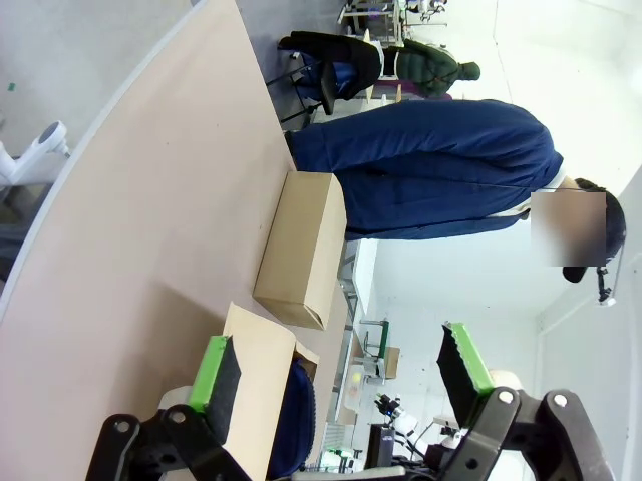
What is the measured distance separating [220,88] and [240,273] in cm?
25.7

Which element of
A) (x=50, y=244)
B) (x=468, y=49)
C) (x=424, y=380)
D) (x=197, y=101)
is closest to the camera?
(x=50, y=244)

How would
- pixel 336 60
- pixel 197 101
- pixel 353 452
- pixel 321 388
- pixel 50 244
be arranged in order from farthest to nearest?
pixel 353 452, pixel 336 60, pixel 321 388, pixel 197 101, pixel 50 244

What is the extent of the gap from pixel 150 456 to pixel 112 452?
0.043 feet

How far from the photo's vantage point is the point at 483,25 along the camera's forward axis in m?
2.906

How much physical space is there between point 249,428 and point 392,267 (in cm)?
329.7

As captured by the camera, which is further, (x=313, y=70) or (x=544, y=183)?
(x=313, y=70)

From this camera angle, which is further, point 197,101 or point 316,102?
point 316,102

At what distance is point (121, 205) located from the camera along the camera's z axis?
0.934 feet

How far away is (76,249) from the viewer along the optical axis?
240 millimetres

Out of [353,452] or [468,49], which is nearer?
[353,452]

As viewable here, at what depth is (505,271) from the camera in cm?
319.3

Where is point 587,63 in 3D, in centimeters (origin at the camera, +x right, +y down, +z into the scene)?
(270.7, -185.2, 263.9)

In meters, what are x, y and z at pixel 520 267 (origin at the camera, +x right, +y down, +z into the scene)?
(1.892, 0.202, 3.100)

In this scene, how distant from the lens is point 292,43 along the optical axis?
2.087m

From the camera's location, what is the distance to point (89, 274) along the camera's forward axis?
255 millimetres

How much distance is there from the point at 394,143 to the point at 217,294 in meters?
0.545

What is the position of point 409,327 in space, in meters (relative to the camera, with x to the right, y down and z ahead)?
(0.983, 0.900, 3.875)

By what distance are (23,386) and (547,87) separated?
3923 mm

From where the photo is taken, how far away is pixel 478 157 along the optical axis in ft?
2.655

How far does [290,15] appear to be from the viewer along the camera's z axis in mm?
2188

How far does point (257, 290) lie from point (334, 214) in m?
0.197

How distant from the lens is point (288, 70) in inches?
90.61
